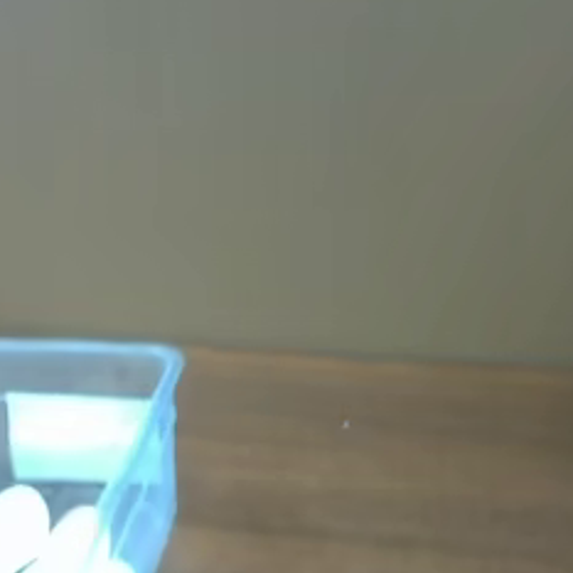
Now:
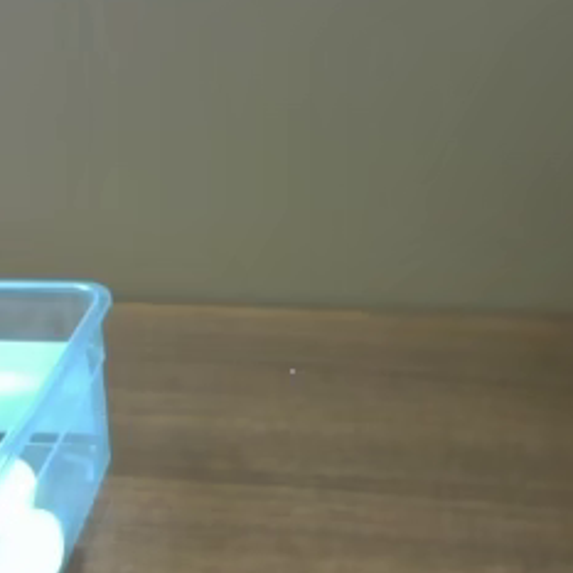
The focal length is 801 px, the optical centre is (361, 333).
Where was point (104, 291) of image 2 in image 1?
[177, 355]
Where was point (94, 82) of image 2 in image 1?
[164, 144]
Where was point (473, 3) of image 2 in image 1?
[526, 76]
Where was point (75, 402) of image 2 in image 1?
[147, 458]
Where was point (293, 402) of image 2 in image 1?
[347, 456]
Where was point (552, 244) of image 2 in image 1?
out of view
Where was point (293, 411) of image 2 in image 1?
[347, 466]
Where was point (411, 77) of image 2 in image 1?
[465, 144]
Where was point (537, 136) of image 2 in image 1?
out of view
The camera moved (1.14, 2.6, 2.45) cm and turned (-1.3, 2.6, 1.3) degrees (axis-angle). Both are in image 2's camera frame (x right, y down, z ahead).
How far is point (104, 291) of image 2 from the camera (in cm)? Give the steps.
Match in image 1: (177, 355)
Lens distortion: small
With the camera's turn undone = (177, 355) rotated by (1.3, -2.6, -1.3) degrees = (139, 342)
Parallax in y = 342 − 291 = 51 px
Pixels from centre = 342 − 333 = 9 px
Depth = (focal length × move down − pixels from centre × move ahead) ÷ parallax = (801 × 2.6 − 9 × 2.45) ÷ 51 = (2082.6 − 22.05) ÷ 51 = 2060.55 ÷ 51 = 40.4 cm
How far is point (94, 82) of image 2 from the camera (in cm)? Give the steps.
Match in image 1: (164, 144)
Lens distortion: small
With the camera's turn undone = (164, 144) rotated by (1.3, -2.6, -1.3) degrees = (119, 127)
Parallax in y = 127 − 82 = 45 px
Pixels from centre = 127 − 333 = -206 px
Depth = (focal length × move down − pixels from centre × move ahead) ÷ parallax = (801 × 2.6 − (-206) × 2.45) ÷ 45 = (2082.6 − (-504.7)) ÷ 45 = 2587.3 ÷ 45 = 57.5 cm
